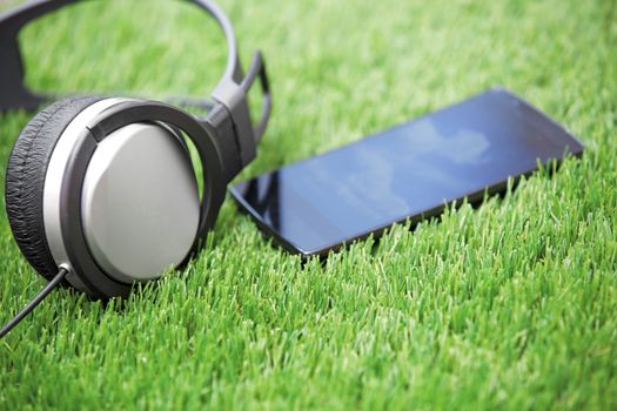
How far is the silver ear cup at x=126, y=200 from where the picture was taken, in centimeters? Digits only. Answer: 44.1
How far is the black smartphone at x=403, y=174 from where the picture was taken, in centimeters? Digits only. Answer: 52.9
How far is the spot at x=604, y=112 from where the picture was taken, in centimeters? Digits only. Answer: 59.0
